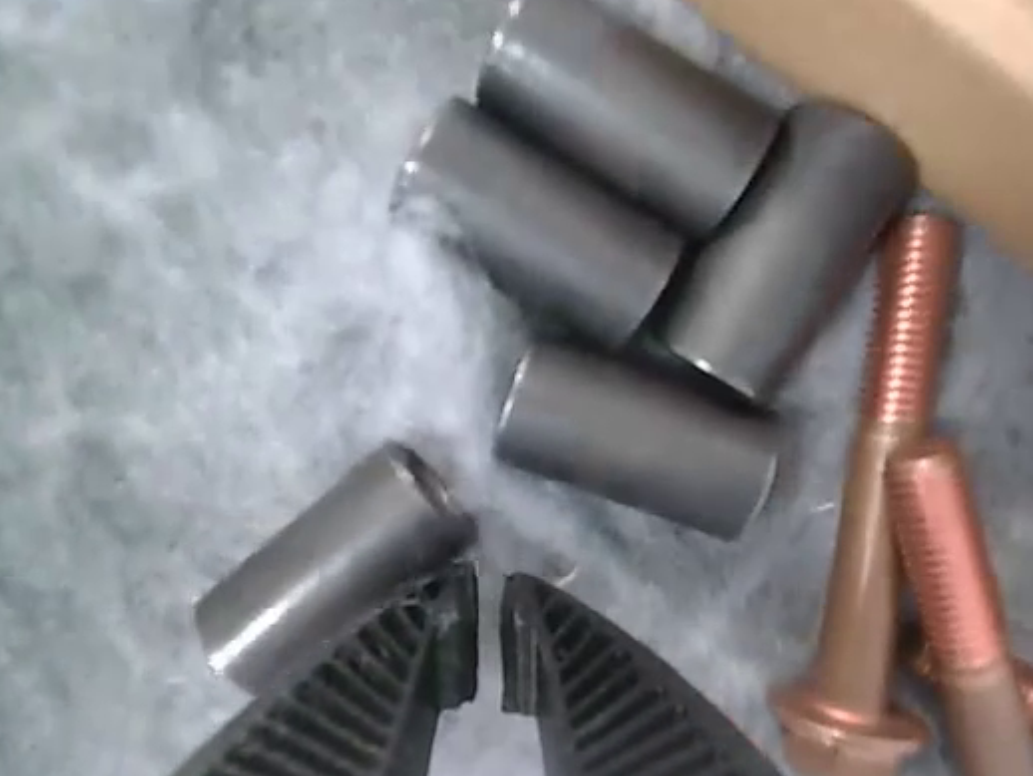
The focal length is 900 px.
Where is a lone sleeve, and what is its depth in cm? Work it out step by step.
Location: (334, 571)
Opposite edges: (205, 653), (444, 486)
Size in the image = sqrt((444 - 205)^2 + (653 - 486)^2) = 292 px
Actual size ≈ 4.0 cm
Depth = focal length * actual size / size in the image = 900 * 4.0 / 292 = 12.3 cm
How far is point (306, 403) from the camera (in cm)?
13.2
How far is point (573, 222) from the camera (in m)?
0.114
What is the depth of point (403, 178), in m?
0.114
